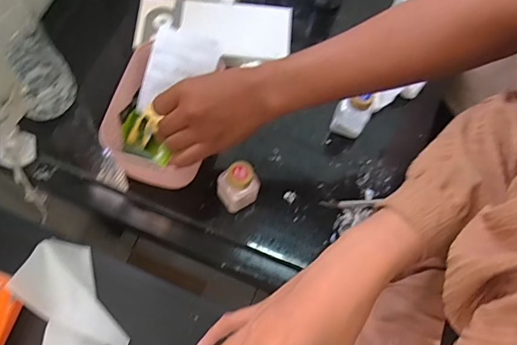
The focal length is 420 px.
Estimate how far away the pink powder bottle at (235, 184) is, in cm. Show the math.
Edges: (218, 199), (257, 175)
Actual size ≈ 5.4 cm
Size in pixels = √((257 − 218)² + (199 − 175)²) = 46 px
Distance from the camera = focal length × actual size / size in pixels = 420 × 5.4 / 46 = 49.3 cm
